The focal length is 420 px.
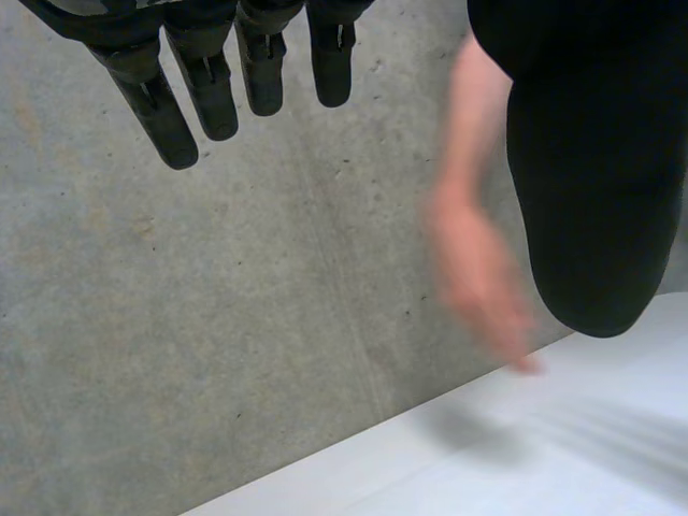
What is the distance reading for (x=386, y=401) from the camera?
0.70m

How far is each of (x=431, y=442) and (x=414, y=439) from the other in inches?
1.29

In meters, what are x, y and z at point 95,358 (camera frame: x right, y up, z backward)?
(-0.348, -0.135, -0.583)

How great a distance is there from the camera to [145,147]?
61.2cm

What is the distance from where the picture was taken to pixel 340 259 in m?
0.69

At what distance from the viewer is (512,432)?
0.53m

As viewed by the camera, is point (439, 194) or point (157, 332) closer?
point (439, 194)

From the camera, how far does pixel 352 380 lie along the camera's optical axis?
2.236 feet

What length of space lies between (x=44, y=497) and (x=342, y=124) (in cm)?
68.5

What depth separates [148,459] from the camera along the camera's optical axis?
1.953ft

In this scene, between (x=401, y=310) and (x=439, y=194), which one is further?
(x=401, y=310)

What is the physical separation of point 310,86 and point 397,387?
515mm

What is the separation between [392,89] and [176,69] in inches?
13.67

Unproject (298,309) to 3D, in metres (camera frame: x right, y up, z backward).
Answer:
(-0.073, -0.074, -0.663)

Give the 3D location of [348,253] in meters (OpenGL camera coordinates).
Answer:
(0.006, 0.014, -0.690)

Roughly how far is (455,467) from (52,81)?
2.417ft

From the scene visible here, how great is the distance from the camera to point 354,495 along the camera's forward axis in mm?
508

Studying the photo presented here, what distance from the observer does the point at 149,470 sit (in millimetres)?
595

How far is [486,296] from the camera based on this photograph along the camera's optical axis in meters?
0.39

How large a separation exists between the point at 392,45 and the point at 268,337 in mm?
535

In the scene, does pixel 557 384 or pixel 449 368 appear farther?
pixel 449 368

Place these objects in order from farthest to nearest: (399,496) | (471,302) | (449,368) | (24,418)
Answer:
(449,368) > (24,418) > (399,496) > (471,302)

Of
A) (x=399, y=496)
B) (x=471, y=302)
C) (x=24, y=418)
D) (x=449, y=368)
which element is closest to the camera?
(x=471, y=302)
